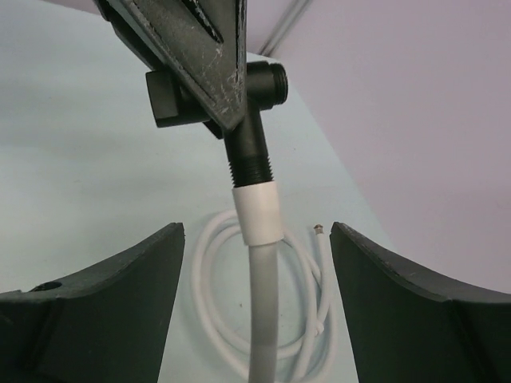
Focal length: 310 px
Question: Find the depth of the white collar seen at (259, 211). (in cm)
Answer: Roughly 14.5cm

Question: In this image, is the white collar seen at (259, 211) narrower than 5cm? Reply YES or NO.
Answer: YES

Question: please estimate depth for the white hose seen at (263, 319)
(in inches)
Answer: Roughly 5.8in

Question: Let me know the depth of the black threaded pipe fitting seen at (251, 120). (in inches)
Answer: Roughly 5.7in

